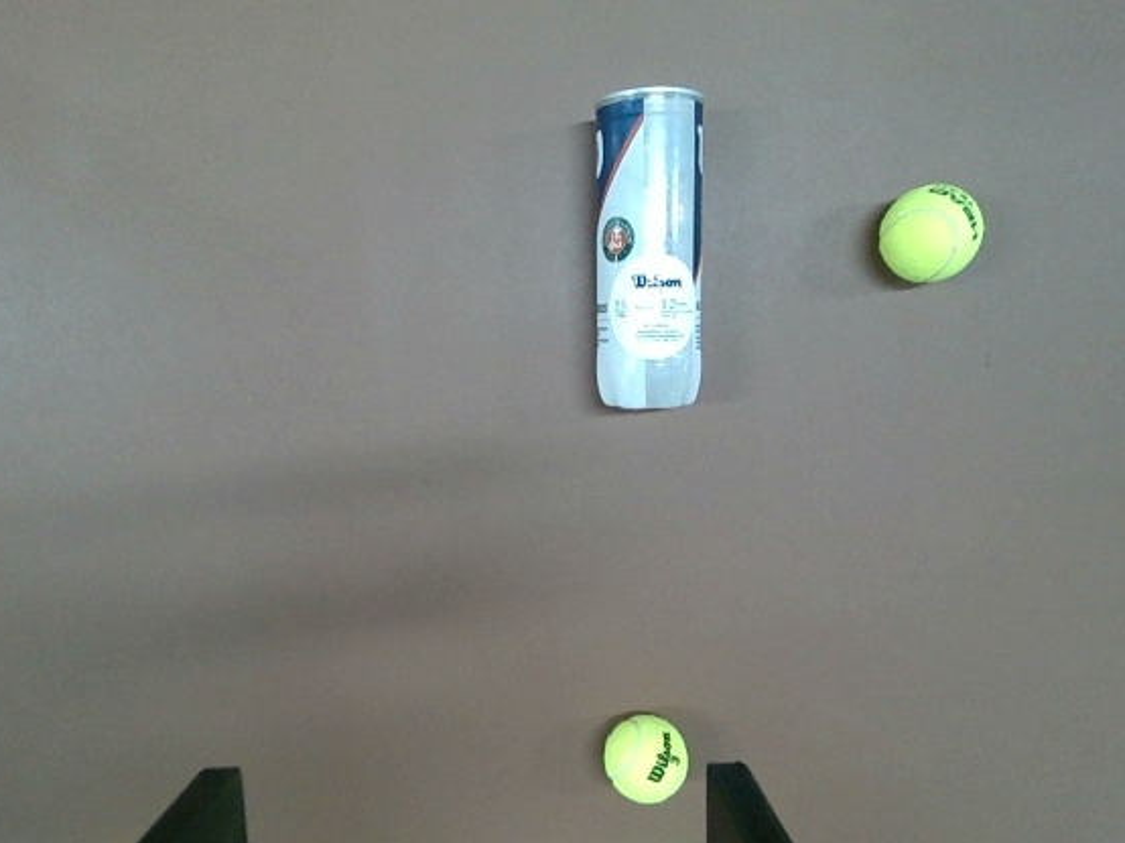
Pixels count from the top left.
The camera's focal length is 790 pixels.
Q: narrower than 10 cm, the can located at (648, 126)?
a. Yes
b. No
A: a.
